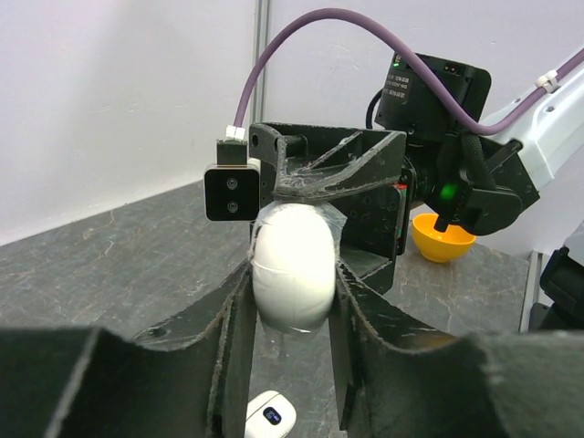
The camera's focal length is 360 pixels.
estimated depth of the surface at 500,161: 10.4 in
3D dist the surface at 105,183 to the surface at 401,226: 26.4 in
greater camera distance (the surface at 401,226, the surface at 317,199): The surface at 401,226
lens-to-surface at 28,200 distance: 23.4 in
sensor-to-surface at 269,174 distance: 9.1 in
